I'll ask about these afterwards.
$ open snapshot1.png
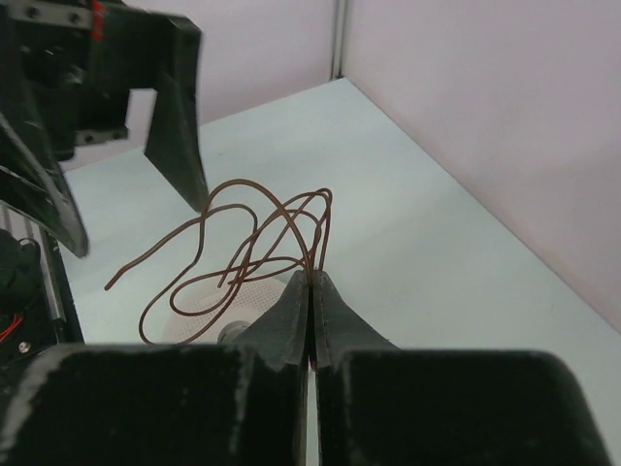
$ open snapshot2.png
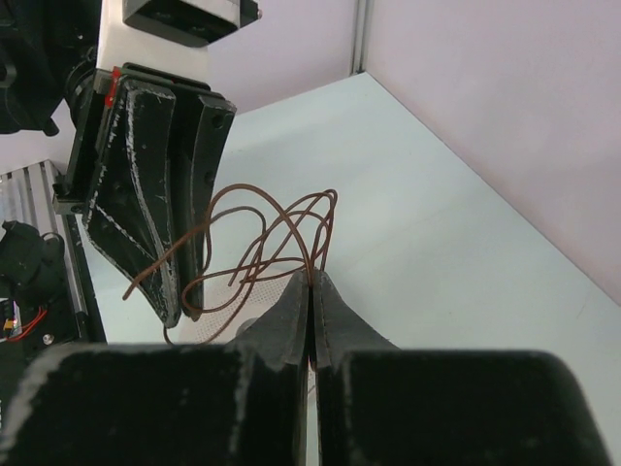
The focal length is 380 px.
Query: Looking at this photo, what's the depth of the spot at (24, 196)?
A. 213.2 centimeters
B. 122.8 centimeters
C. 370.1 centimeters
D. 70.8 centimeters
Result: D
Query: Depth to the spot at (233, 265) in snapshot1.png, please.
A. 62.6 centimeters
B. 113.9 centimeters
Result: A
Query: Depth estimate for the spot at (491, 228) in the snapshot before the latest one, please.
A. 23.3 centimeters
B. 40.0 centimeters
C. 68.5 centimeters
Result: C
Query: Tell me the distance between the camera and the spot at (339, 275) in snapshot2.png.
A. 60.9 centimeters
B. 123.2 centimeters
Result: A
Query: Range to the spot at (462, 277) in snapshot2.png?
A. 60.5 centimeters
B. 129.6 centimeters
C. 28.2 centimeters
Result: A
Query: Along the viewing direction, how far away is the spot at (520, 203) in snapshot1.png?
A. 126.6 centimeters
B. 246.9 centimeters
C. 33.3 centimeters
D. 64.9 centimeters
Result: D
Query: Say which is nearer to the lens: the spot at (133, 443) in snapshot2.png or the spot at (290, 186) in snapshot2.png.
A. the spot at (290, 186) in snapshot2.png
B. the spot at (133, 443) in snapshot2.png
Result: B
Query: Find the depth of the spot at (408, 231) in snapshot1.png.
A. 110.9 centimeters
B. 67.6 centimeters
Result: B
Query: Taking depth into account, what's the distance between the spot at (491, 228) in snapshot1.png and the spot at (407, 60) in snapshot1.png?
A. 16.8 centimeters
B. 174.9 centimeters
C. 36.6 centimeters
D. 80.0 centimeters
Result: C
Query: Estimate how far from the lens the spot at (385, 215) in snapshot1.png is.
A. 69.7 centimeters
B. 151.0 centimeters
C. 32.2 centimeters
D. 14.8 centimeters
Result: A
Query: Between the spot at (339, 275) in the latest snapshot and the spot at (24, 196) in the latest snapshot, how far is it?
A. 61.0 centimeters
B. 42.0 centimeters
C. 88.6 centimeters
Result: A
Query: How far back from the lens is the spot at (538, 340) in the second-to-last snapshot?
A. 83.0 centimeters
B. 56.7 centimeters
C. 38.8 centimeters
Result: B
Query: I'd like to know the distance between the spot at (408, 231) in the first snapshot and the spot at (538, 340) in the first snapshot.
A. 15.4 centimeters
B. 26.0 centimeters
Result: B
